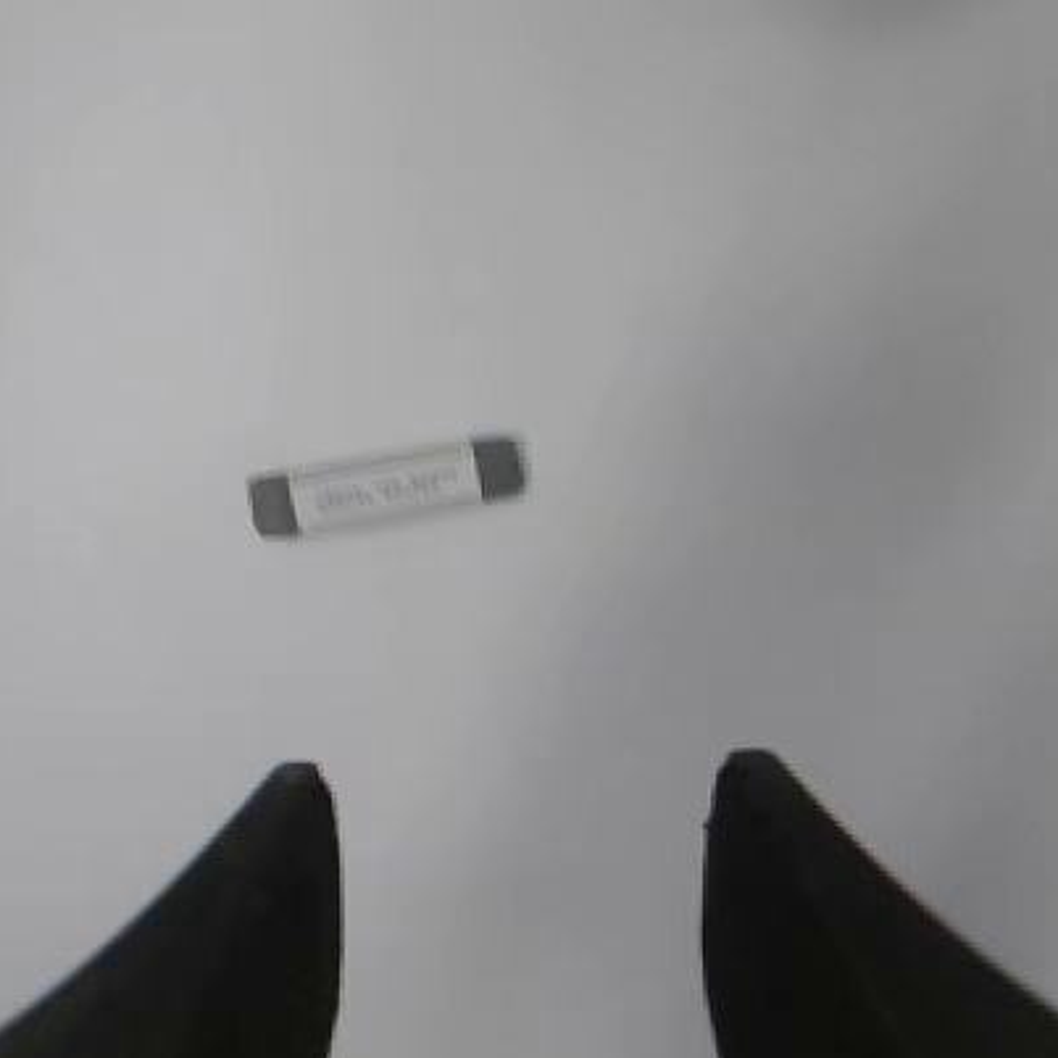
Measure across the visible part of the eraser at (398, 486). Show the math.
Real size ~ 6.6 cm
Endpoints: (251, 511), (526, 465)
Size in the image = sqrt((526 - 251)**2 + (511 - 465)**2) = 279 px
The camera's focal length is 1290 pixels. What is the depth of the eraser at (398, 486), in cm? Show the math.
Depth = focal length * real size / size in the image = 1290 * 6.6 / 279 = 30.5 cm
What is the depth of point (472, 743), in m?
0.330
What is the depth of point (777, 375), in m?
0.314
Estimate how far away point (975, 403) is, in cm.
31.9
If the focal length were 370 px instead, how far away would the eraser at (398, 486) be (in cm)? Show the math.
Depth = focal length * real size / size in the image = 370 * 6.6 / 279 = 8.8 cm
